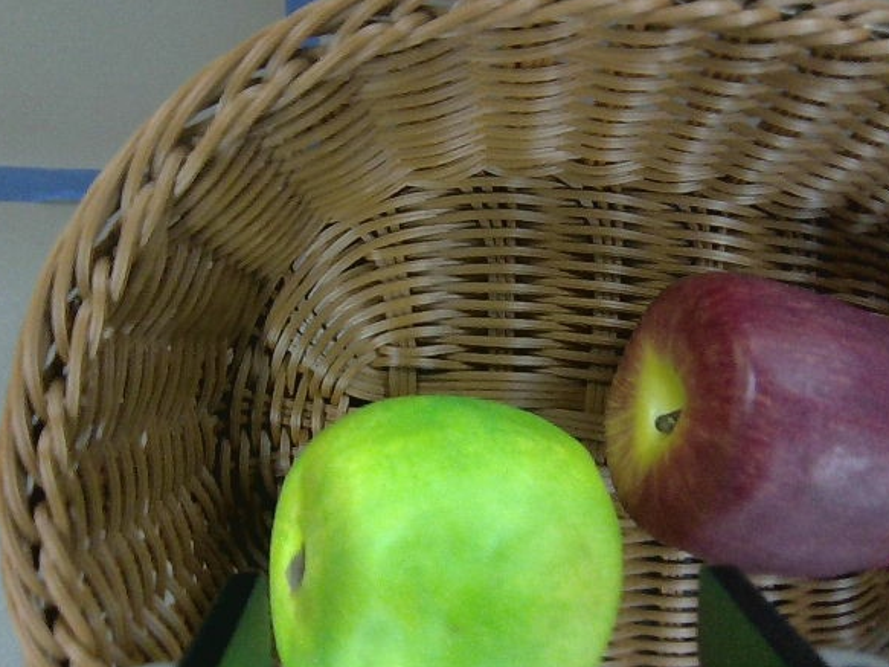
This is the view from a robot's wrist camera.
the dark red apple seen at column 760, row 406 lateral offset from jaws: 61 millimeters to the right
